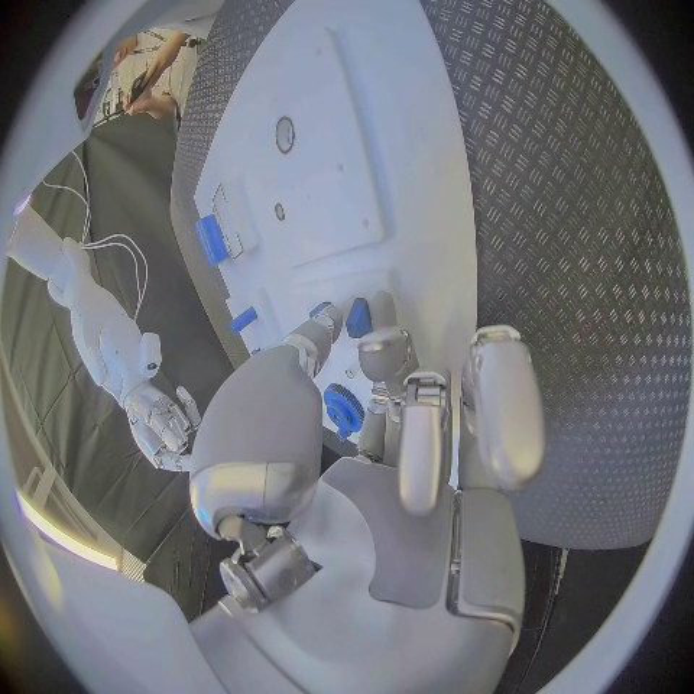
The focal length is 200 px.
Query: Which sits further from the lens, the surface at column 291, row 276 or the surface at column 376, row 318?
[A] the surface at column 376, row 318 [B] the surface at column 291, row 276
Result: B
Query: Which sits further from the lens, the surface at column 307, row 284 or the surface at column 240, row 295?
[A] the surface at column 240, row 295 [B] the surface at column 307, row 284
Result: A
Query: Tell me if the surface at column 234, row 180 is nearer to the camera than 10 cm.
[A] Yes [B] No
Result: B
